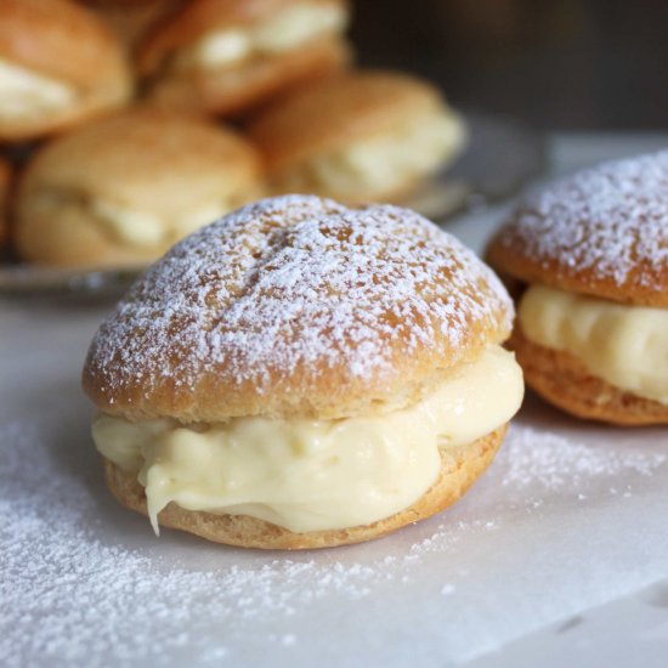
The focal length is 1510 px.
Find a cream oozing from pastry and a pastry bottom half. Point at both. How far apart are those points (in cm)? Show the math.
Cream oozing from pastry: at (315, 452), depth ≈ 23.4 cm
Pastry bottom half: at (290, 541), depth ≈ 24.1 cm
Offset in the image plane ≈ 1.5 cm
Depth offset = 24.1 − 23.4 = 0.7 cm
Distance = √(offset in the image plane² + depth offset²) = √(1.5² + 0.7²) = 1.7 cm
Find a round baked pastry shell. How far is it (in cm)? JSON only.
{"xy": [247, 79], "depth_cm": 43.1}
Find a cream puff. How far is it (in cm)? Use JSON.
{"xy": [305, 378], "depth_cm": 23.3}
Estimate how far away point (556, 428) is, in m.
0.281
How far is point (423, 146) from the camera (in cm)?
43.7
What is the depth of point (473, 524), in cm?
24.9
